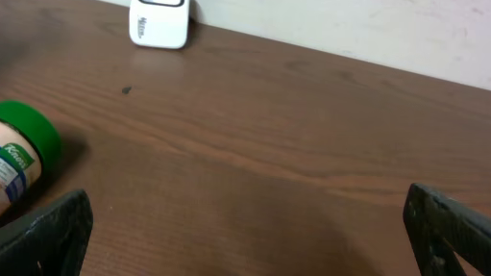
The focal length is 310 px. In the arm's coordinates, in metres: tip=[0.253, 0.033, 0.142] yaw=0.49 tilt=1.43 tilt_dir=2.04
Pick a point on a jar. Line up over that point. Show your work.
Jar: pixel (0, 149)
Spot straight below the gripper: below the picture
Offset right in the picture ≈ -0.156 m
Offset up in the picture ≈ 0.098 m
Picture right, in the arm's axes = (cos(yaw), sin(yaw)) = (cos(0.49), sin(0.49)) = (0.882, 0.471)
Picture up, in the arm's axes = (-sin(yaw), cos(yaw)) = (-0.471, 0.882)
Move = offset right · picture right + offset up · picture up = -0.156 · (0.882, 0.471) + 0.098 · (-0.471, 0.882) = (-0.184, 0.013) m
Target = tip + move = (0.253, 0.033) + (-0.184, 0.013) = (0.069, 0.046) m
Distance to move = √((-0.184)² + 0.013²) = 0.184 m
Lined up before the move (within 0.02 m)? 0.184 ≥ 0.02, so no
